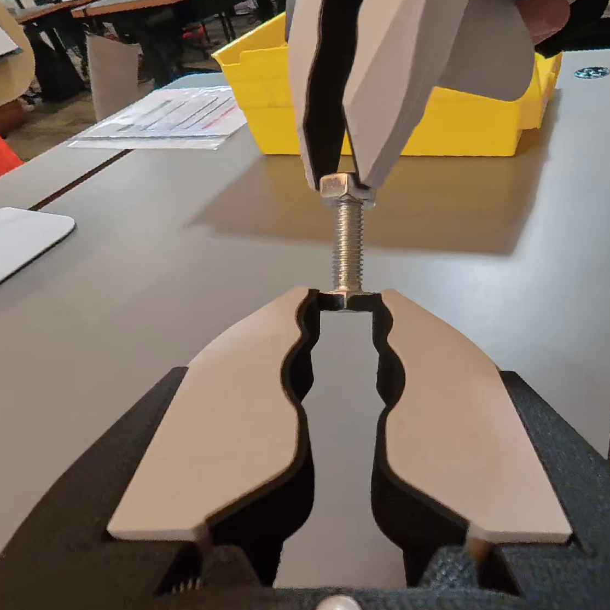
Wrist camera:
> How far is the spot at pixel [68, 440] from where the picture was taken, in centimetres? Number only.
26
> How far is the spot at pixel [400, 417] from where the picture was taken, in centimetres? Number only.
8
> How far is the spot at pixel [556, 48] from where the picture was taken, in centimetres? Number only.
19
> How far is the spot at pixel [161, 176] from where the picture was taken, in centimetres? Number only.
53
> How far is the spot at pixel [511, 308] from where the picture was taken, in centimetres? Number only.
25
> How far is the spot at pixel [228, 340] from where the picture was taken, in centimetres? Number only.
10
